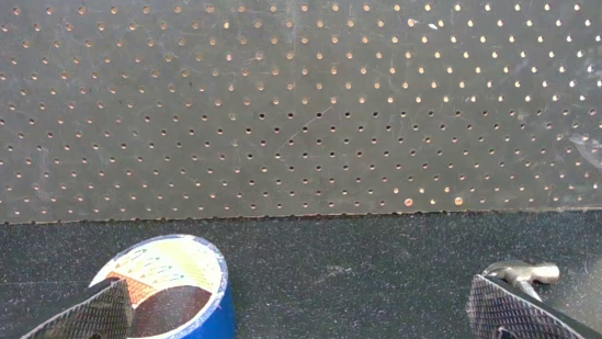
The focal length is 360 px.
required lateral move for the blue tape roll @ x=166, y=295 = Left
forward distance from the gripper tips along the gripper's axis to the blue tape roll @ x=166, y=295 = 12.8 cm
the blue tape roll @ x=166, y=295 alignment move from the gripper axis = Left: 10.9 cm; down: 14.6 cm
